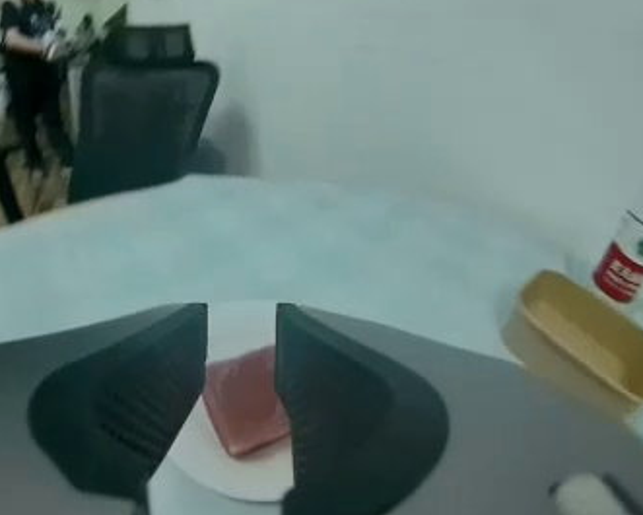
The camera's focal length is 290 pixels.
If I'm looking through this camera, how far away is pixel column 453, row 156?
57.4 cm

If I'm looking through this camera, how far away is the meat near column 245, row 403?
19.7 cm

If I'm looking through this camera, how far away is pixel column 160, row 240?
31.9 cm

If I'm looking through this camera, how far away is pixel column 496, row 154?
51.4 cm

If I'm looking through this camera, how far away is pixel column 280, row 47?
78.7 cm

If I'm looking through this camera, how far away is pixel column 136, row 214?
34.4 cm

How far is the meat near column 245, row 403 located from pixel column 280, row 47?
97.5 cm

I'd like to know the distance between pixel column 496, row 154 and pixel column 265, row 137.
77.5 cm

